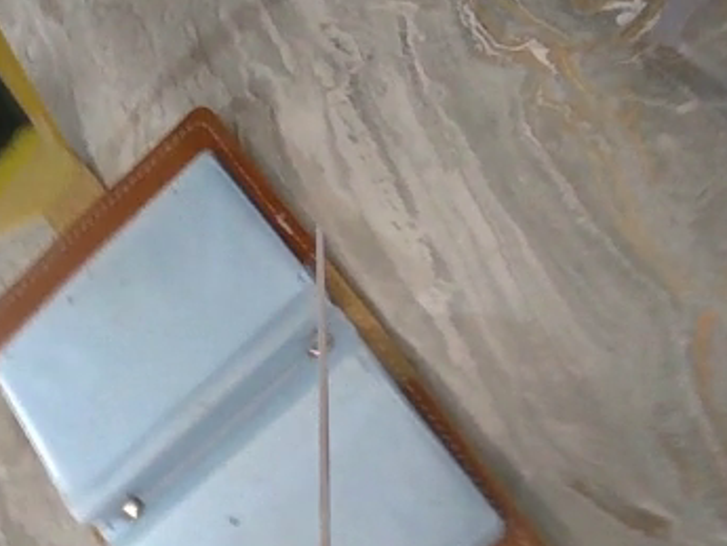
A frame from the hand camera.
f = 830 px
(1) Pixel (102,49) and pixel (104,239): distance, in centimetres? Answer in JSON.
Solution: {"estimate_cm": 6.4}
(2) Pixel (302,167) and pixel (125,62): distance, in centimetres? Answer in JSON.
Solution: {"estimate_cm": 7.1}
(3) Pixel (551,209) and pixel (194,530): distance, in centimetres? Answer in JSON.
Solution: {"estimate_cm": 12.3}
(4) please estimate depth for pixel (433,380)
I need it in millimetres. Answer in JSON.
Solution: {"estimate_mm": 212}
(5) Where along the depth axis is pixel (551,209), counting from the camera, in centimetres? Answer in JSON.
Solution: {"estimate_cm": 21.0}
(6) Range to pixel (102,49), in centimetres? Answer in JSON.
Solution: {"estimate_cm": 25.9}
